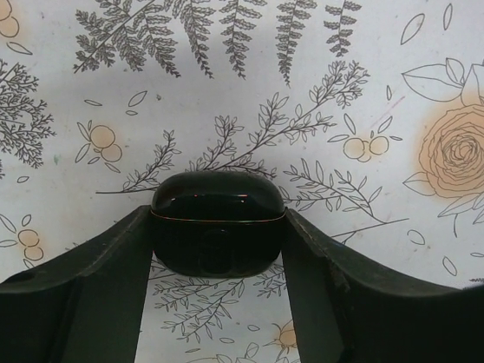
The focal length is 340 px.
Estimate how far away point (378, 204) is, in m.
0.151
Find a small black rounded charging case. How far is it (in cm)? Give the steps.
Pixel: (219, 223)
Edge pixels: (151, 224), (284, 224)
Size in pixels = 284 - 151 = 133 px
True size ~ 5.2 cm
Depth = focal length * true size / size in pixels = 340 * 5.2 / 133 = 13.3 cm
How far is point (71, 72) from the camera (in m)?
0.132
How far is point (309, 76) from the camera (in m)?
0.133
